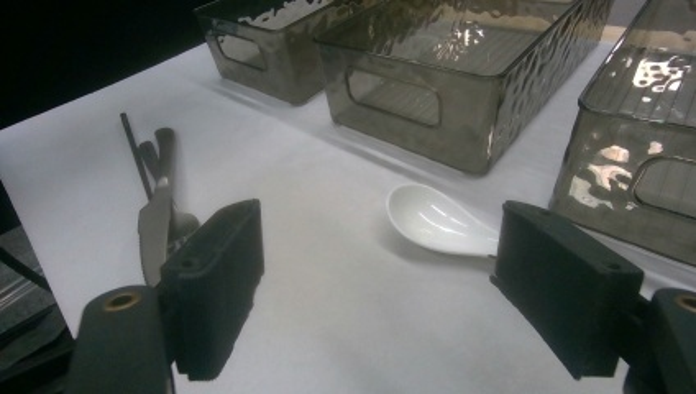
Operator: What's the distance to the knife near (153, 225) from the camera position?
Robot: 24.4 centimetres
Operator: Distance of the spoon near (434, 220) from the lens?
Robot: 22.3 centimetres
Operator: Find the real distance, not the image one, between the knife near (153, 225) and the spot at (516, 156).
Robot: 26.4 centimetres
